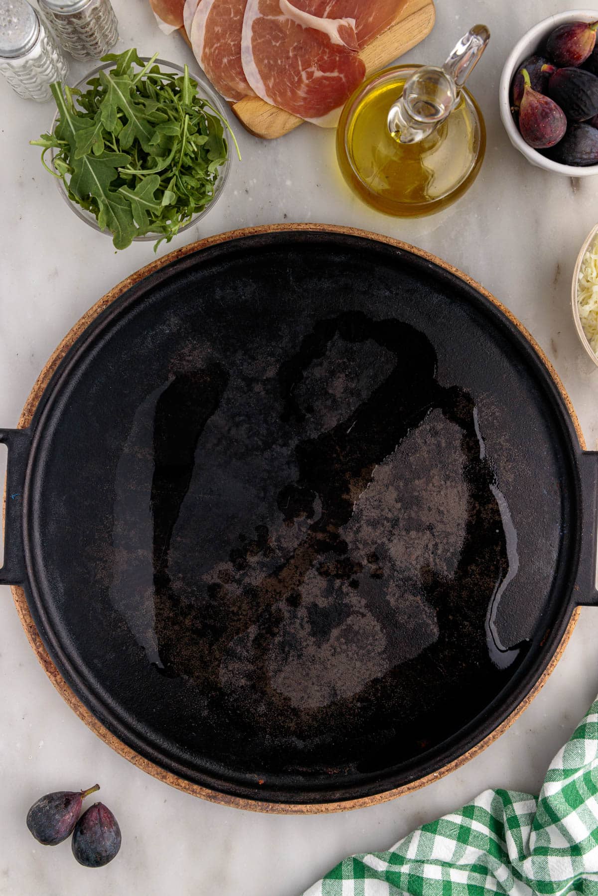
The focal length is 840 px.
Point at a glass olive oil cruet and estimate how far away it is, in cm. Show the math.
Pixel: (415, 134)
Opposite edges: (370, 204), (483, 25)
Size in the image = sqrt((483 - 370)^2 + (204 - 25)^2) = 212 px
True size: about 13.0 cm
Distance = focal length * true size / size in the image = 840 * 13.0 / 212 = 51.5 cm
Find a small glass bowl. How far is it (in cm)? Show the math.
Pixel: (221, 178)
Opposite edges: (97, 230), (205, 80)
Size in the image = sqrt((205 - 97)^2 + (230 - 80)^2) = 185 px
True size: about 11.3 cm
Distance = focal length * true size / size in the image = 840 * 11.3 / 185 = 51.3 cm
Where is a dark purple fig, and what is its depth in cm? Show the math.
Pixel: (539, 118)
Opposite edges: (523, 70), (549, 145)
Size in the image = sqrt((549 - 523)^2 + (145 - 70)^2) = 79 px
True size: about 4.7 cm
Distance = focal length * true size / size in the image = 840 * 4.7 / 79 = 50.0 cm
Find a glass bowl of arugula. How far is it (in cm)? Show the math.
Pixel: (139, 148)
Opposite edges: (58, 81), (202, 216)
Size in the image = sqrt((202 - 58)^2 + (216 - 81)^2) = 197 px
True size: about 10.9 cm
Distance = focal length * true size / size in the image = 840 * 10.9 / 197 = 46.5 cm
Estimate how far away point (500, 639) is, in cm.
52.3
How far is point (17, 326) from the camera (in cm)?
54.4
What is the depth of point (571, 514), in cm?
51.8
